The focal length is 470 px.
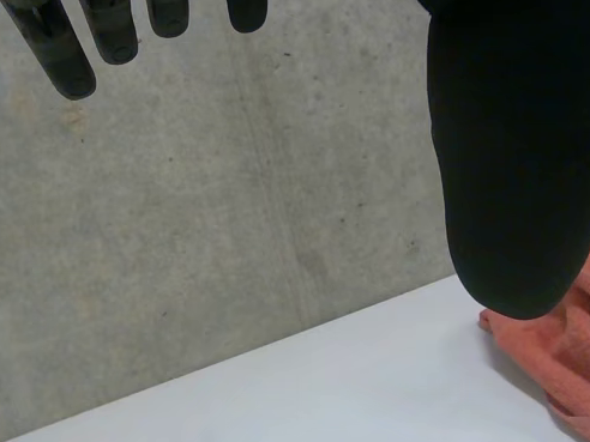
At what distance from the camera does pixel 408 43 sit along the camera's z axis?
30.49 inches

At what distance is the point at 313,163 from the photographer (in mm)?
743

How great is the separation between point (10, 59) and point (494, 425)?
71.4 cm

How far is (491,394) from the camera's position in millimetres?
515

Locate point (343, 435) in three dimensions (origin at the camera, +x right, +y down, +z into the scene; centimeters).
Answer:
(5.1, 22.7, 50.6)

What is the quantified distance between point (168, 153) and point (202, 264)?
0.17 m

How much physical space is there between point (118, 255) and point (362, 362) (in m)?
0.37

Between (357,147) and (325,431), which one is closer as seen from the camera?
(325,431)

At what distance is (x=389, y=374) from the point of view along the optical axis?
0.59m

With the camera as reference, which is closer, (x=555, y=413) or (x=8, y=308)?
(x=555, y=413)

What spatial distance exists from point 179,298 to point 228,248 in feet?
0.34

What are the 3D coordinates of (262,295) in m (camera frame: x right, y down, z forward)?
(-0.053, 0.116, 0.739)

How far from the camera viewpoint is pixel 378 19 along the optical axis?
754 mm

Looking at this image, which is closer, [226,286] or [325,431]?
[325,431]

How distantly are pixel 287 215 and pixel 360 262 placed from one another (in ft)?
0.50

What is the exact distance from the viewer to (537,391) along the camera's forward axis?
0.51 meters

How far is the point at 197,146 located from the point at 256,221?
0.470ft

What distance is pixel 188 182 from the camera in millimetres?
684

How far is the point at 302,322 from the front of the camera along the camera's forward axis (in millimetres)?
765

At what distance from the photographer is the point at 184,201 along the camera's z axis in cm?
68.5

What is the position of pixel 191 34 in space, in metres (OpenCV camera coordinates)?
(-0.150, -0.270, 0.663)
